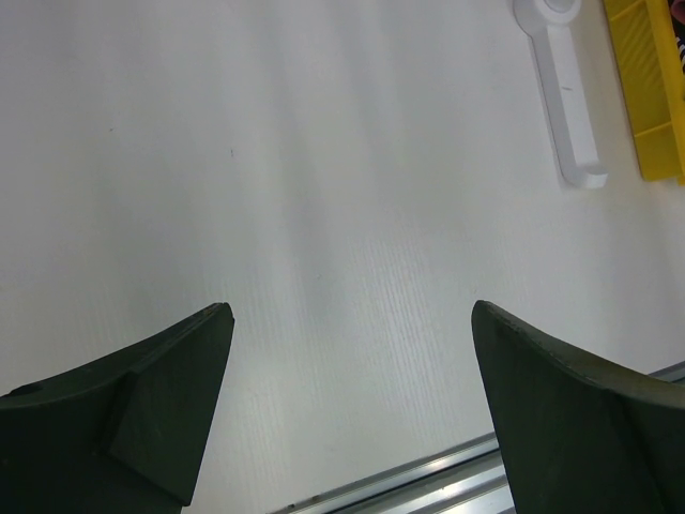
Depth comparison of pixel (318, 494) and the yellow bin @ (648, 75): the farther is the yellow bin @ (648, 75).
From the lens, pixel (181, 305) is about 0.30 m away.
Pixel (275, 69) is at a depth of 0.34 m.
Depth comparison of pixel (334, 282) and pixel (553, 240): the farther is pixel (553, 240).
